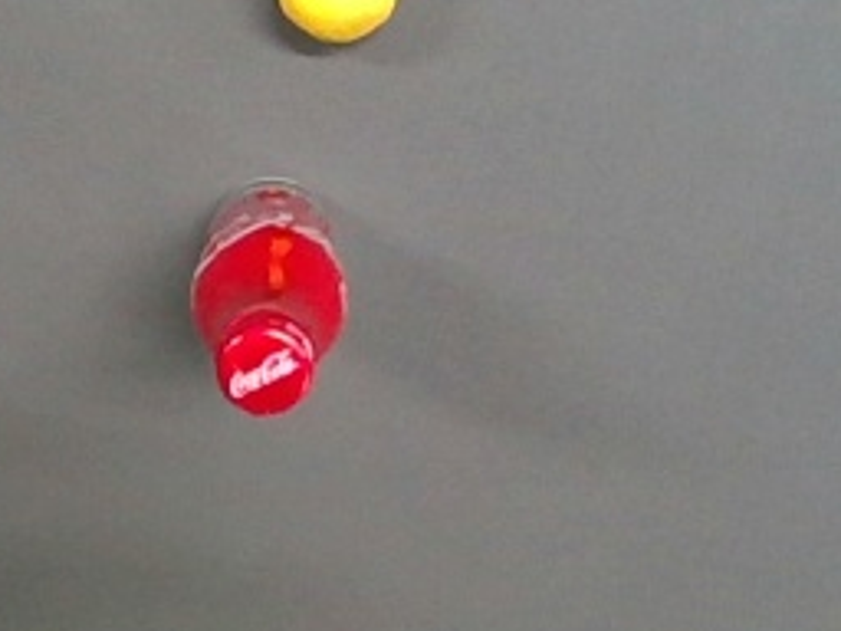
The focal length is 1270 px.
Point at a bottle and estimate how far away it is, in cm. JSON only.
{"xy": [271, 287], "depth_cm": 38.5}
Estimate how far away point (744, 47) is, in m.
0.497
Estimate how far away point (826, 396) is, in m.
0.544
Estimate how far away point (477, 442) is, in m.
0.554
